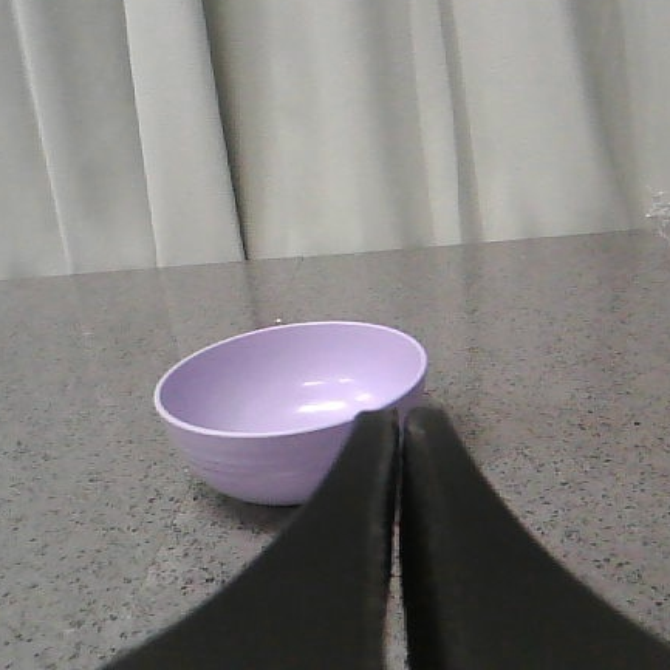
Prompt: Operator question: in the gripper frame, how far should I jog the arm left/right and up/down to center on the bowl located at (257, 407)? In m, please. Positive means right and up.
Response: (-0.076, -0.146)

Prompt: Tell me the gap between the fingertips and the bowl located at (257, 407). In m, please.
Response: 0.313

